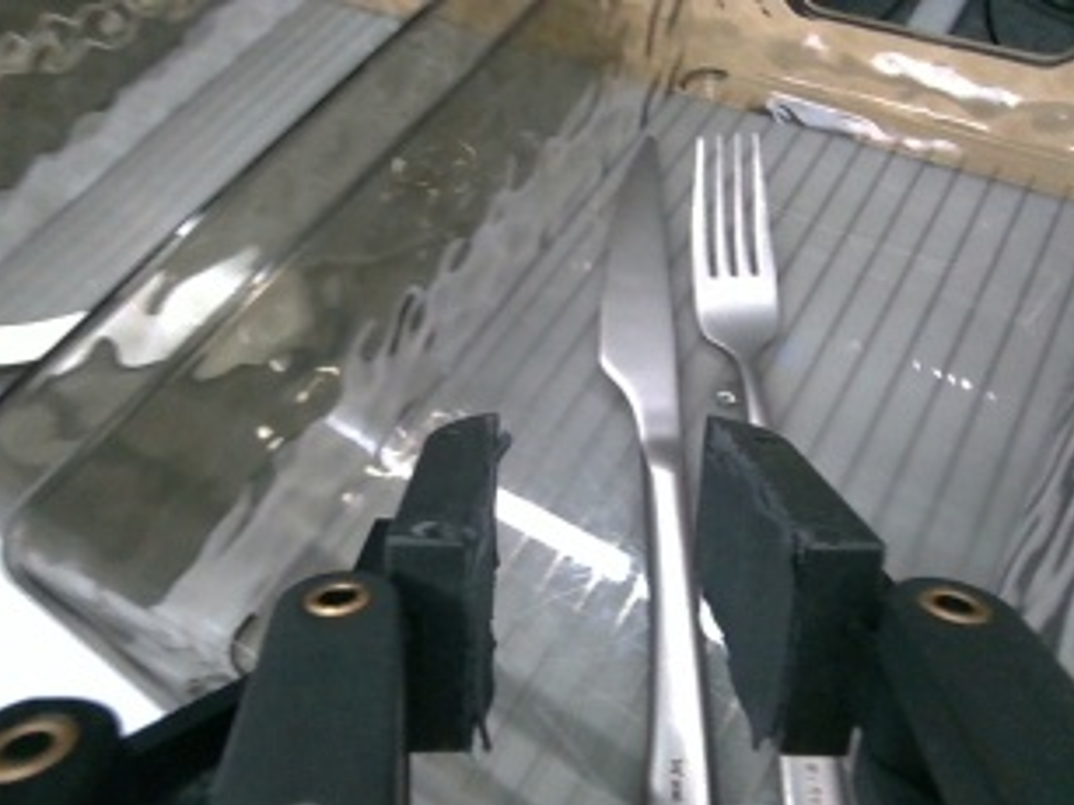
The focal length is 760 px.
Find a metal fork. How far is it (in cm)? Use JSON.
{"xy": [732, 267], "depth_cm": 22.1}
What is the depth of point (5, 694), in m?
0.191
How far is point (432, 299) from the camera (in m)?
0.204
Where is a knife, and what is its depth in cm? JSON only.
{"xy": [641, 358], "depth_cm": 21.2}
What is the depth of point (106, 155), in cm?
29.1
